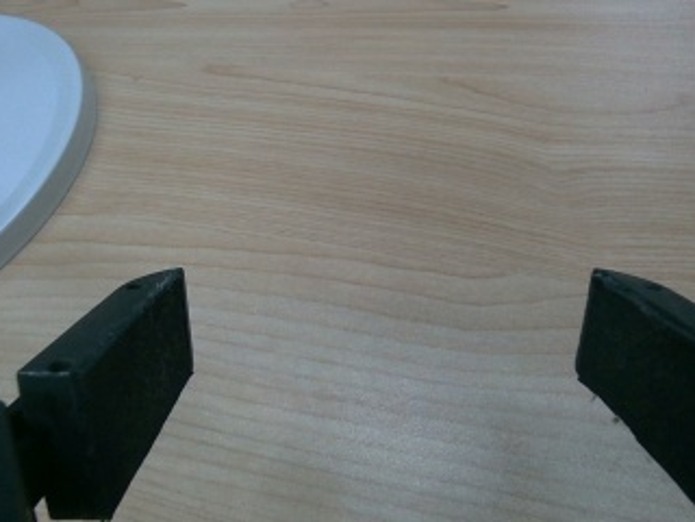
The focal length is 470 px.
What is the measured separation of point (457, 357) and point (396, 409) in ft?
0.081

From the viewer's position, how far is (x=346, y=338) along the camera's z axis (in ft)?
0.502

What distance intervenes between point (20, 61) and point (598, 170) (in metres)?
0.275

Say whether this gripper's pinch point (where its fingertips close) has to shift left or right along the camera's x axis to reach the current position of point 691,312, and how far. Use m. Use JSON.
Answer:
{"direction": "right", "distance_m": 0.048}

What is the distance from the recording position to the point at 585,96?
0.643ft

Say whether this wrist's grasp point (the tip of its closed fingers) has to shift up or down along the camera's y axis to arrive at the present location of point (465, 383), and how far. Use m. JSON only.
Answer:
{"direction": "down", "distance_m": 0.030}

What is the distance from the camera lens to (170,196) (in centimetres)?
19.3

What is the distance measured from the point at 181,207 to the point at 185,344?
0.351 ft

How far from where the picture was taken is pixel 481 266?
161mm

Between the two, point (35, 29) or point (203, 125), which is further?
point (35, 29)

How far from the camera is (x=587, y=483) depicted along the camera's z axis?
0.124m

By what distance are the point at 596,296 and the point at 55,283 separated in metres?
0.180

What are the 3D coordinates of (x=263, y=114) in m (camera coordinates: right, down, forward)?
(-0.038, -0.066, 0.212)

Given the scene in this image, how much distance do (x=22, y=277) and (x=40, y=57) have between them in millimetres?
126

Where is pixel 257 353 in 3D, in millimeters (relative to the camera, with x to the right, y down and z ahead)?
(-29, 30, 153)

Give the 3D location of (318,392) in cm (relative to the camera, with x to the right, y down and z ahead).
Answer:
(-0.9, 4.0, 14.5)

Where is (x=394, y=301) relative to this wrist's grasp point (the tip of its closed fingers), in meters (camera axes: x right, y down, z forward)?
(0.007, 0.007, 0.045)

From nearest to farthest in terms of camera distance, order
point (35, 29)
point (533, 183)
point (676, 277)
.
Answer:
1. point (676, 277)
2. point (533, 183)
3. point (35, 29)

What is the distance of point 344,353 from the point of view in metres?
0.150

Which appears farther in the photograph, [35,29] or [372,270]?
[35,29]

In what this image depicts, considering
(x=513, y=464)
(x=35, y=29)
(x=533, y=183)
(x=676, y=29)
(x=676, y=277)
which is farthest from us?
(x=35, y=29)

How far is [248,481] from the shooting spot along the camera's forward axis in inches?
5.26

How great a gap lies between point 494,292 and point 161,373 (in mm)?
108

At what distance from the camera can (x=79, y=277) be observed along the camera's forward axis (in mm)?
177

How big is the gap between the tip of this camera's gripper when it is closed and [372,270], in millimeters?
52

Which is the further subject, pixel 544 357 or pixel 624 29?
pixel 624 29

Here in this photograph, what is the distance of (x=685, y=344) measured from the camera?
0.234ft
